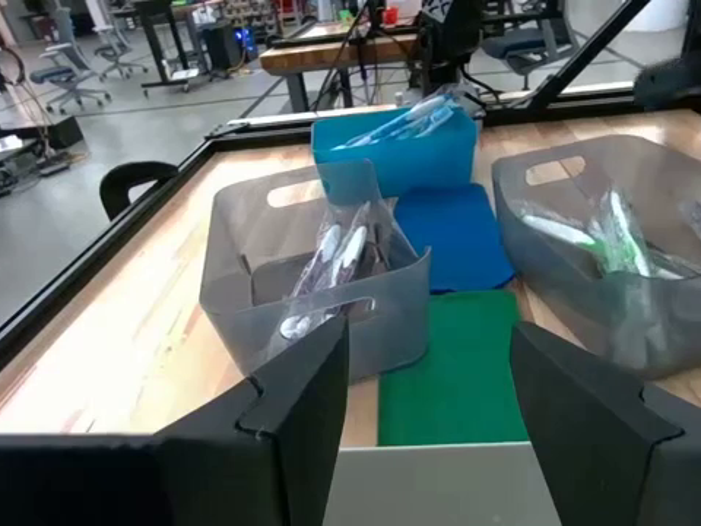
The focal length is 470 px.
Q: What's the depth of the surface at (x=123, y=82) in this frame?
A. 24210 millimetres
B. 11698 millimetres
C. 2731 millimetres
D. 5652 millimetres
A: D.
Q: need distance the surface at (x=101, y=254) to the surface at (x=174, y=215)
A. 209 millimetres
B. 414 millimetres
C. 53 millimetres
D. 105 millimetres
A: D.
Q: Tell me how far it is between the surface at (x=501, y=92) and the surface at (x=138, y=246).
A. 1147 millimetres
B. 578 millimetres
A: B.
